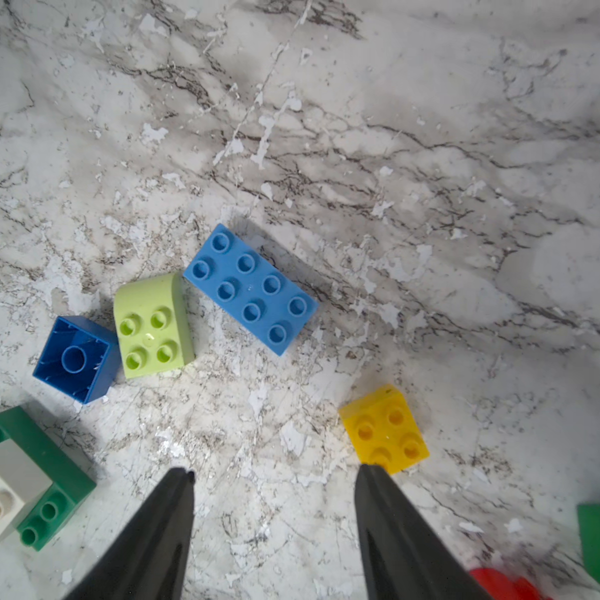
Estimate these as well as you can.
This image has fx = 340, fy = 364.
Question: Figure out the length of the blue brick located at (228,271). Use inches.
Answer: close to 2.5 inches

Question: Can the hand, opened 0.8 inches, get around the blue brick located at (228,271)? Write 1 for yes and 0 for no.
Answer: 0

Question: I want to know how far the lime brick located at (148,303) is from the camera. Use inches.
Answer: I'd say 6.8 inches.

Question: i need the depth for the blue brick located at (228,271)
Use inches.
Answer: Roughly 6.7 inches from the viewpoint.

